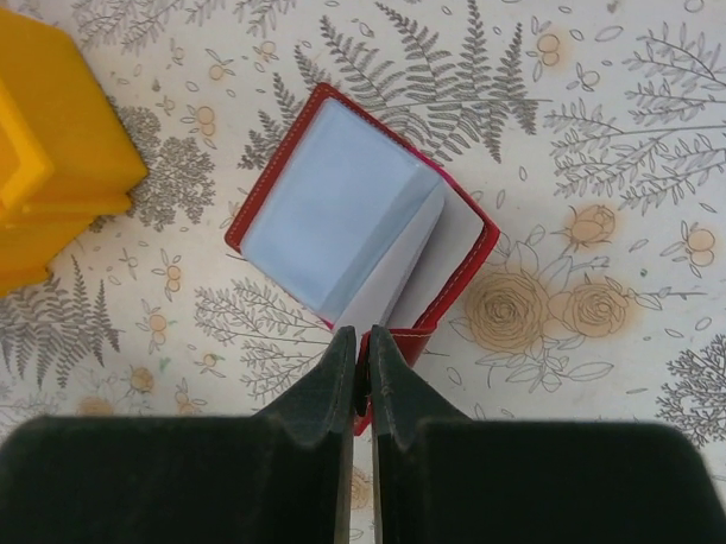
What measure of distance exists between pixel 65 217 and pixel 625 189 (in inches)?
11.38

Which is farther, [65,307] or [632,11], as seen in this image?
[65,307]

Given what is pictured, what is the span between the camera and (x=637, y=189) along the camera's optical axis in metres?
0.20

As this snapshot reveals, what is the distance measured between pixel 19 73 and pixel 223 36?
9.9cm

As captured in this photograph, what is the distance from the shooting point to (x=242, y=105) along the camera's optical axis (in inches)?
10.08

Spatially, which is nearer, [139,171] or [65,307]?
[139,171]

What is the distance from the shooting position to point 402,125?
231 mm

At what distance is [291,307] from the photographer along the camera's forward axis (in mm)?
266

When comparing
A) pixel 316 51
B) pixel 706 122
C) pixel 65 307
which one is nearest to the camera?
pixel 706 122

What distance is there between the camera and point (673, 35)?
0.19m

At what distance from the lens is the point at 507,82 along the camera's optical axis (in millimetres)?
214

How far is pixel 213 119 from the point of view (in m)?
0.26

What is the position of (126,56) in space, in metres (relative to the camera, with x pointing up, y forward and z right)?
(0.127, 0.274, -0.139)

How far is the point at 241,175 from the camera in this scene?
0.863 ft

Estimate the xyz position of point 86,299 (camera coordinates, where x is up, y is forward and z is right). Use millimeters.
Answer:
(-19, 314, -187)

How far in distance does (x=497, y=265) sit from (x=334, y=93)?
0.391 feet

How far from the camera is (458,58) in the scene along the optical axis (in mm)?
219

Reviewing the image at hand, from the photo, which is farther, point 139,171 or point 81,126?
point 139,171

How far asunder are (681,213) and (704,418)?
9.6cm

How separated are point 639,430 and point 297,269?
0.21 m

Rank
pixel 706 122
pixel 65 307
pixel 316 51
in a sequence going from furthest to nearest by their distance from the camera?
pixel 65 307, pixel 316 51, pixel 706 122

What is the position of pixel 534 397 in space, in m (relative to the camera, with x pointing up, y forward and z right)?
(-0.063, 0.232, 0.086)

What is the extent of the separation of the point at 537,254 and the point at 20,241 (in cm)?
27.6
